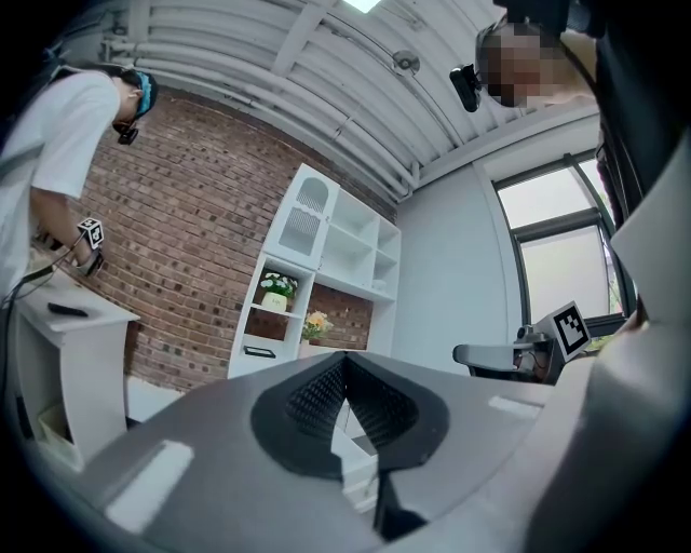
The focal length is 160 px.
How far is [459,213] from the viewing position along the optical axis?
1.369m

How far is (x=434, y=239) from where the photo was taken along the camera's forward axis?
60.01 inches

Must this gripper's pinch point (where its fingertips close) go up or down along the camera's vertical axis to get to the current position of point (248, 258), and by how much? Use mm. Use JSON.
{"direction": "up", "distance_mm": 146}

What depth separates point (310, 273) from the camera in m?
0.869

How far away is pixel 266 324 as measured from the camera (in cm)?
95.1

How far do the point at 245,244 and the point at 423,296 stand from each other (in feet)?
4.980

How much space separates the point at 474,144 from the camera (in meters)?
1.177

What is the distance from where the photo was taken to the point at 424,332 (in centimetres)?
130.8

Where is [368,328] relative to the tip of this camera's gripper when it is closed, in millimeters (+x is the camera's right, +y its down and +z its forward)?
(208, 464, 1344)

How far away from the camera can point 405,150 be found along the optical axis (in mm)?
1616

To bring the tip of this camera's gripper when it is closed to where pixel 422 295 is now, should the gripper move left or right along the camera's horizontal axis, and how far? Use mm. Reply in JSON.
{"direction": "right", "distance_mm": 722}

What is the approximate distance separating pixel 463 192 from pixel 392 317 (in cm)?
146.4

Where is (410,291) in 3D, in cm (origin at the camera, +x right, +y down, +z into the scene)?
(65.7, 18.1, 156.4)

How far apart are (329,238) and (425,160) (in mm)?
1678

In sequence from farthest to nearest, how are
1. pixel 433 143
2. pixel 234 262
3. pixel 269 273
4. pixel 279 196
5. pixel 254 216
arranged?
pixel 433 143 → pixel 279 196 → pixel 254 216 → pixel 234 262 → pixel 269 273

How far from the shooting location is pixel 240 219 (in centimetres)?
94.8

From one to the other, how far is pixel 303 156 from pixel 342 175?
1.509ft

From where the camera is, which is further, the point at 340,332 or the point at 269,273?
the point at 340,332

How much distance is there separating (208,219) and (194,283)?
0.406 metres

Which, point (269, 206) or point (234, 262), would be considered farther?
point (269, 206)

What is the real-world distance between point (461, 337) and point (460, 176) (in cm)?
166.9

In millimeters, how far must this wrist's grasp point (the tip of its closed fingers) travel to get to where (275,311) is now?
705

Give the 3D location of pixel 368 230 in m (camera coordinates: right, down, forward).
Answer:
(0.195, -0.355, 1.324)

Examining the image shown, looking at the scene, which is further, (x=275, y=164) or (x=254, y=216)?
(x=275, y=164)

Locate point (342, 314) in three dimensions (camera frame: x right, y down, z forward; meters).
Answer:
(-0.021, 0.344, 1.314)

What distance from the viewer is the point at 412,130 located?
1.350m

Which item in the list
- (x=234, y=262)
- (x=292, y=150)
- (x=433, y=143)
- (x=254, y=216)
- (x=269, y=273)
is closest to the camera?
(x=269, y=273)
